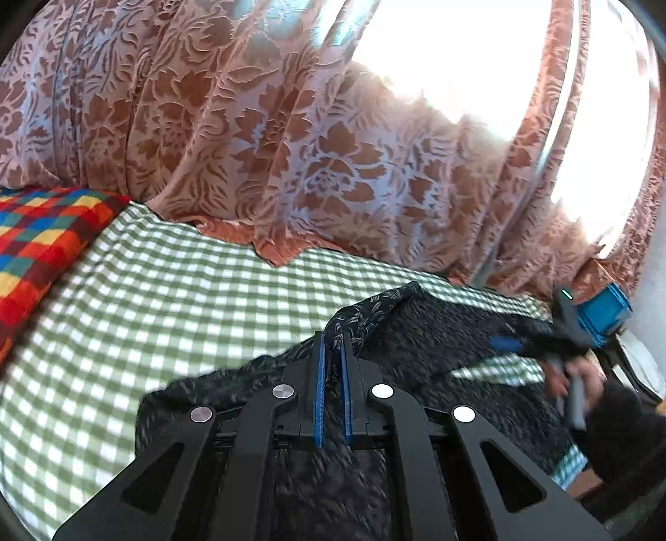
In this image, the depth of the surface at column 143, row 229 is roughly 36.2 centimeters.
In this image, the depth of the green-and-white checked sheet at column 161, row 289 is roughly 29.5 centimeters.
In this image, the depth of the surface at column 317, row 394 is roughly 7.8 centimeters.
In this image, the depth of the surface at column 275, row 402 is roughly 7.1 centimeters.
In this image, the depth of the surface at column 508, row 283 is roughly 64.2 centimeters.
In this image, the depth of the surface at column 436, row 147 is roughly 43.0 centimeters.
